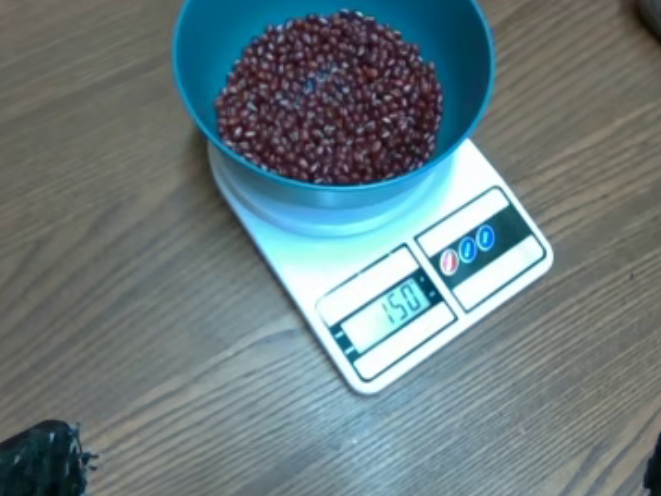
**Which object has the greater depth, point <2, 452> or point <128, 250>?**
point <128, 250>

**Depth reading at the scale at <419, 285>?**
about 35.3 centimetres

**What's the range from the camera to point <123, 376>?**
about 34.9 centimetres

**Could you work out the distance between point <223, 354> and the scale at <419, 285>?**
about 12.1 centimetres

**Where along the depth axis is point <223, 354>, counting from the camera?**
about 35.5 centimetres

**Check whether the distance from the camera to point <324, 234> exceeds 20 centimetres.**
yes

